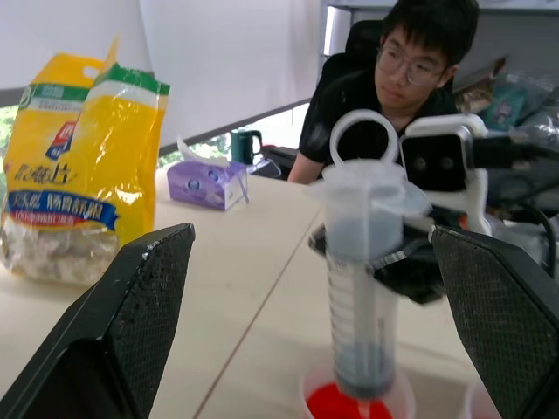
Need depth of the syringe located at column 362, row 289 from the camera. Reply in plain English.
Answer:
In camera coordinates, the syringe located at column 362, row 289 has a depth of 17.3 centimeters.
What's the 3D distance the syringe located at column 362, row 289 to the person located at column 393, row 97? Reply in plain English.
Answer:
The real-world distance between the syringe located at column 362, row 289 and the person located at column 393, row 97 is approximately 80.2 centimeters.
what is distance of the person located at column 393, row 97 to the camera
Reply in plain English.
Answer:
The depth of the person located at column 393, row 97 is 86.1 centimeters.
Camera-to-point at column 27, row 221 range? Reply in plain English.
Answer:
From the viewpoint of this photo, the point at column 27, row 221 is 39.6 centimeters away.
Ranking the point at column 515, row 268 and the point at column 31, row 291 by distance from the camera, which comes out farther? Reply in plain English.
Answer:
Of the point at column 515, row 268 and the point at column 31, row 291, the one with the larger depth is the point at column 31, row 291.
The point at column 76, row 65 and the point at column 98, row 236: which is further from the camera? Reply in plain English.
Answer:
Out of the point at column 76, row 65 and the point at column 98, row 236, the one further from the camera is the point at column 76, row 65.
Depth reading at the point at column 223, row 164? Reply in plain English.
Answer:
Along the camera's viewing axis, the point at column 223, row 164 is 62.3 centimeters out.
